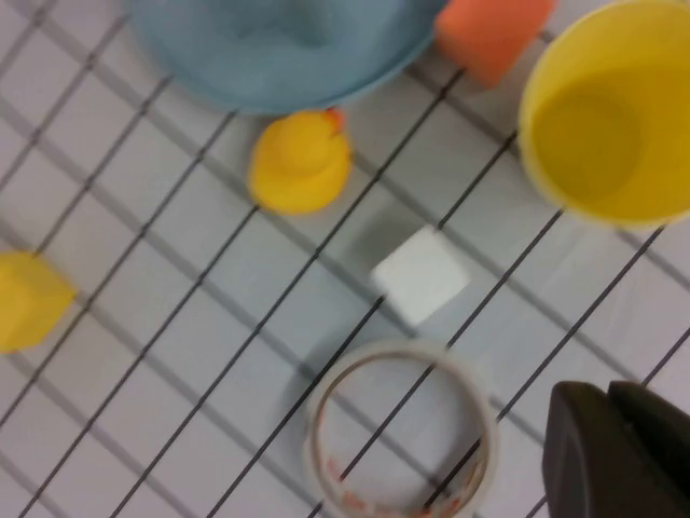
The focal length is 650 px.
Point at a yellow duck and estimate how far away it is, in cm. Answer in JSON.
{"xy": [300, 162], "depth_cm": 30.6}
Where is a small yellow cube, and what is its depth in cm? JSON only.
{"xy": [28, 302], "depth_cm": 32.3}
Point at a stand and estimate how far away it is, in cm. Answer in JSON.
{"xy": [270, 53], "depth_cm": 34.0}
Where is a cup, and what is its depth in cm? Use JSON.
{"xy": [608, 113], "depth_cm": 31.1}
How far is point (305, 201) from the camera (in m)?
0.322
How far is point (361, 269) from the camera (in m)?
0.332
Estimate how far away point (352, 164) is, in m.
0.334
